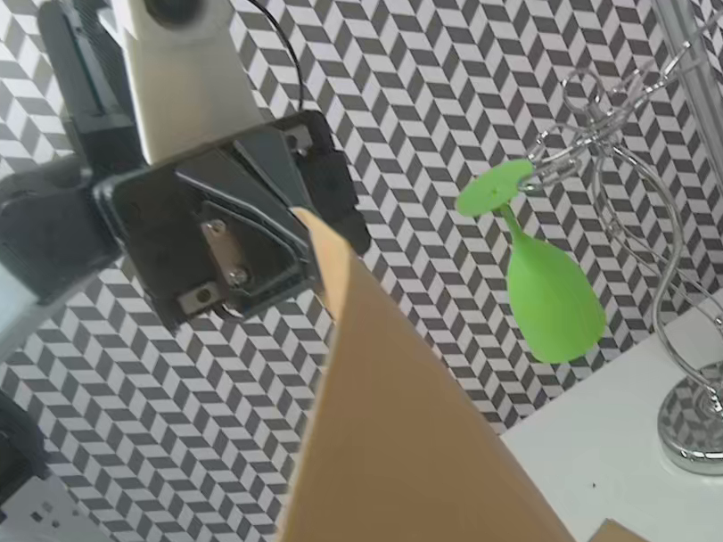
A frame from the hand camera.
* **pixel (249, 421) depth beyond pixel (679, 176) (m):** 0.11
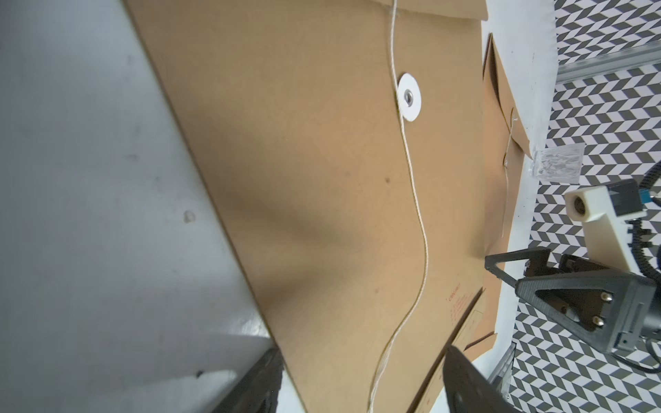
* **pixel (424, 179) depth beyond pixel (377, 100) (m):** 0.05
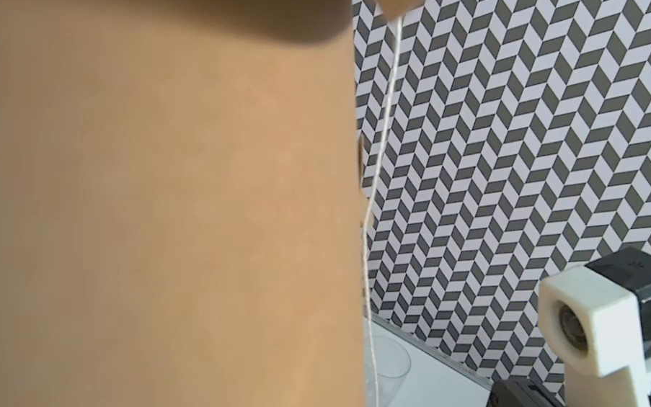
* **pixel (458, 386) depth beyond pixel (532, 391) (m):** 0.47
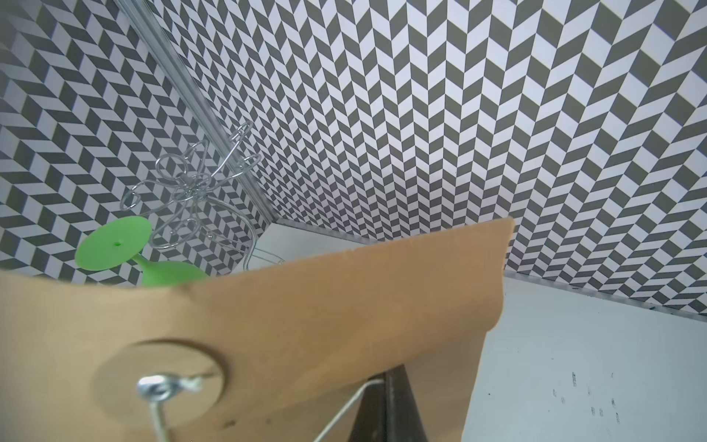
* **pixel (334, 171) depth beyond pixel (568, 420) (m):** 0.18
